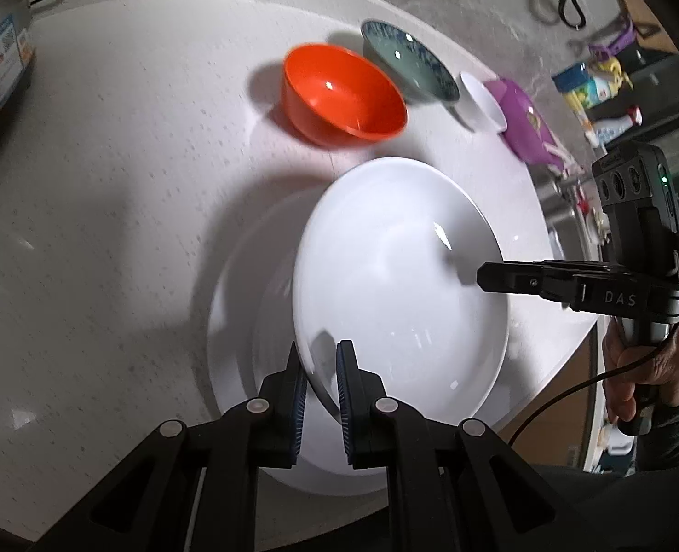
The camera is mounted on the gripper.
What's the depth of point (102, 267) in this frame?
14.6cm
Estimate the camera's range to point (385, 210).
15.2cm
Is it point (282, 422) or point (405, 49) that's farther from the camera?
point (405, 49)
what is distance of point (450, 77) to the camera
34.9cm
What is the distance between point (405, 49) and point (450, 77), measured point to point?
8.4cm
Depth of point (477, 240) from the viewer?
18.1cm
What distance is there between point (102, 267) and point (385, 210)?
19.2cm
